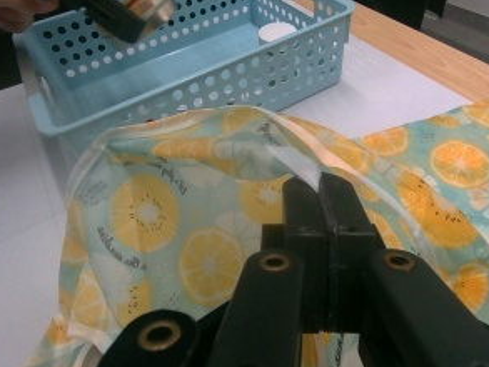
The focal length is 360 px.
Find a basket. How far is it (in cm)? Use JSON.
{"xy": [104, 84], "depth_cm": 43.8}
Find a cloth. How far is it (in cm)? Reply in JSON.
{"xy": [486, 196], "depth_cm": 28.4}
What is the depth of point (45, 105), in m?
0.283
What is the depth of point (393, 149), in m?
0.326
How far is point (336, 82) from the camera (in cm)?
39.6
